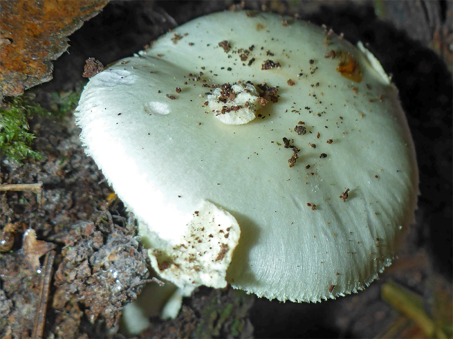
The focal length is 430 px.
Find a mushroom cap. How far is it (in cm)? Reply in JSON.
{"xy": [255, 157], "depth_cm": 7.9}
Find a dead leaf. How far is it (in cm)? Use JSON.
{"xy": [34, 248], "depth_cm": 8.9}
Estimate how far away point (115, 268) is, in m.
0.09
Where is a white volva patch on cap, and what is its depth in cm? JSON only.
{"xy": [198, 249], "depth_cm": 7.5}
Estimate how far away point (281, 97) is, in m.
0.09
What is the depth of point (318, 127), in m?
0.09
